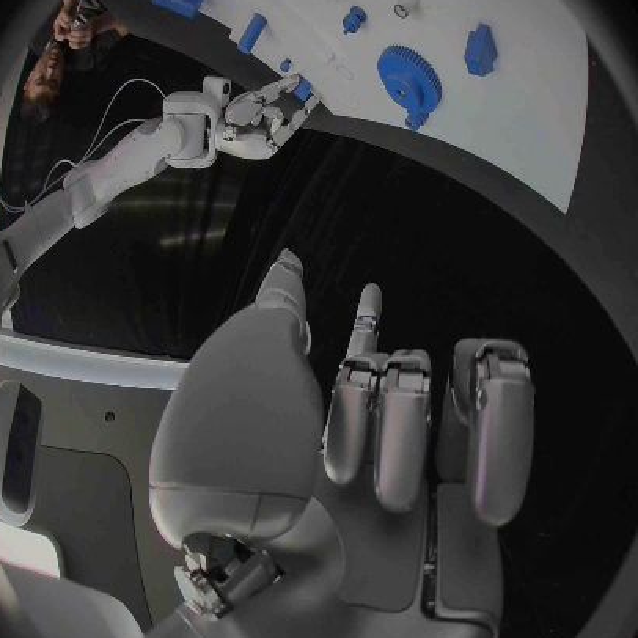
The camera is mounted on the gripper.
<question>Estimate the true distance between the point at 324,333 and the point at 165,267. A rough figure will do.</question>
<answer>101 centimeters</answer>
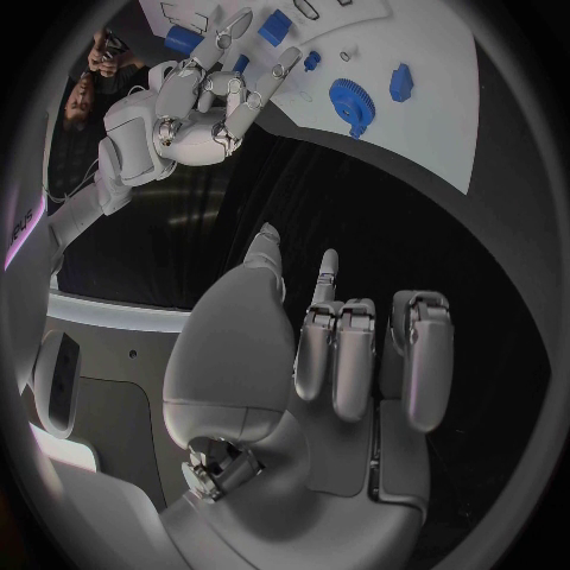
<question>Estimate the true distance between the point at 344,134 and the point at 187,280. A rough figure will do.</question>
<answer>151 centimeters</answer>
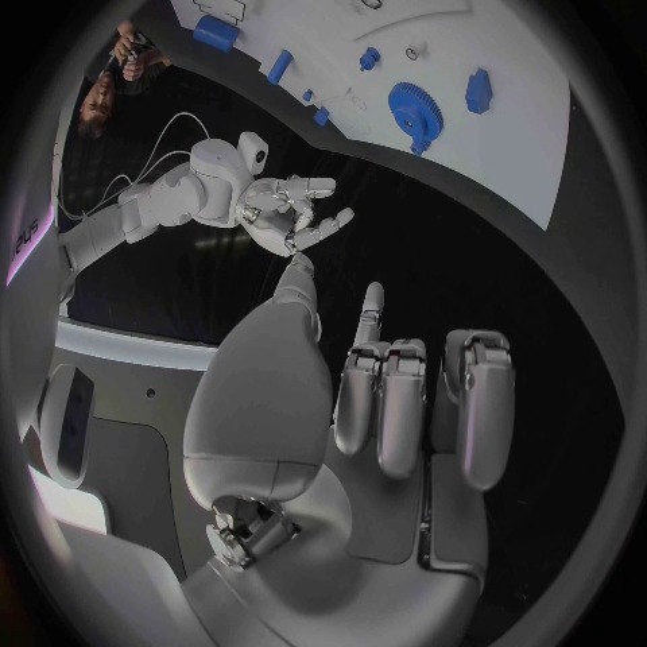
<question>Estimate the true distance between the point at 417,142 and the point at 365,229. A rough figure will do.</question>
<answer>48 centimeters</answer>
